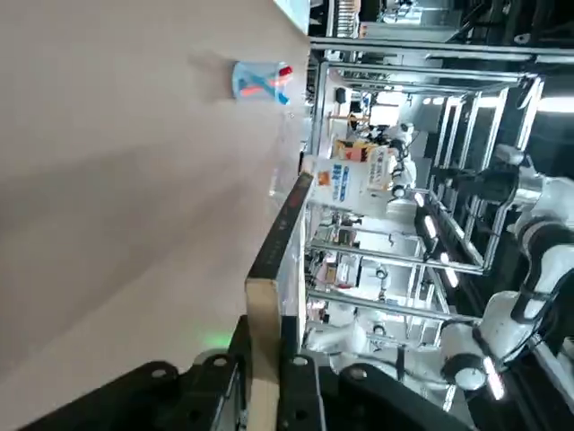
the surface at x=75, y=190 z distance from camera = 37.9 cm
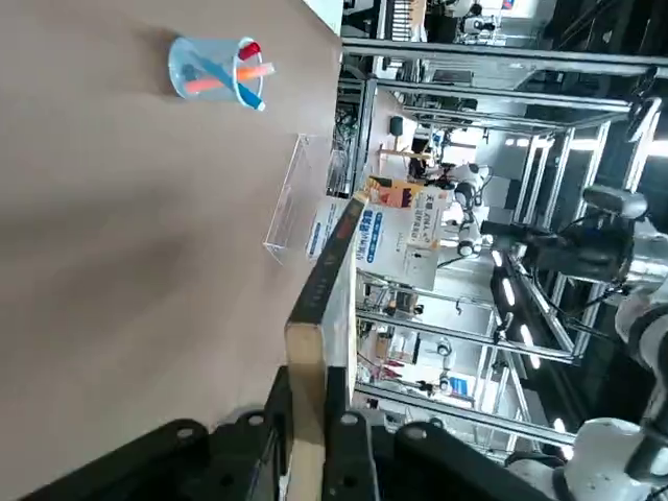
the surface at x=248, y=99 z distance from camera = 55.4 cm
